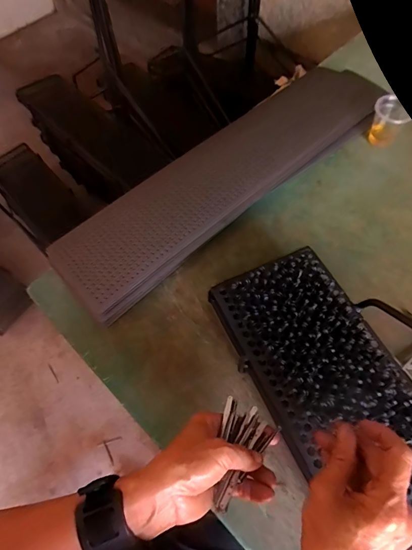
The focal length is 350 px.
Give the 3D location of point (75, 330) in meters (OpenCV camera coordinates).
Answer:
(-0.172, 0.074, 0.463)

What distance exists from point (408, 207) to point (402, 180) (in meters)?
0.053

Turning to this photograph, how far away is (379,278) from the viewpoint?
504 millimetres

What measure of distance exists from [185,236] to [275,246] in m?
0.139

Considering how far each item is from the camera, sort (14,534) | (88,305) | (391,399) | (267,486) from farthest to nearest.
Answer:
(88,305), (391,399), (267,486), (14,534)

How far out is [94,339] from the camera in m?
0.462

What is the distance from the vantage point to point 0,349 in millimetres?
1034

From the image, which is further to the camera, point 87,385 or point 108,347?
point 87,385

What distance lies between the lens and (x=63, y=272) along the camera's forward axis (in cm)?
48.3

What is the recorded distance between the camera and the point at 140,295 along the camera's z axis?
485 mm

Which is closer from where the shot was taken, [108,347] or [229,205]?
[108,347]

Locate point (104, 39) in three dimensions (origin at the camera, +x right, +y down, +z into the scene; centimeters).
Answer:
(-26.9, -62.4, 92.5)

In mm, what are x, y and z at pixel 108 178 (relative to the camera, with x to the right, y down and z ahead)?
(-302, -300, 1083)

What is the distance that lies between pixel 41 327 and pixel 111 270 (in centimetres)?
71.7

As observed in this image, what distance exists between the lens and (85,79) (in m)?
1.086

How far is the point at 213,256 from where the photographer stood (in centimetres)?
52.5

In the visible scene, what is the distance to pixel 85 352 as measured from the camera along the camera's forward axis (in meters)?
0.454

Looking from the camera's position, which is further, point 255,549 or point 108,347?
point 108,347

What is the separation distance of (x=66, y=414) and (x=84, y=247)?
2.218 feet

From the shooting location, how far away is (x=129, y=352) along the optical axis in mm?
453

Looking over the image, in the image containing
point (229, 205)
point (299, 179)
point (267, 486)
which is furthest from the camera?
point (299, 179)

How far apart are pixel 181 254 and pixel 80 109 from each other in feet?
3.216

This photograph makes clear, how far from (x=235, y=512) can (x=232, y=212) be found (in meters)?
0.376
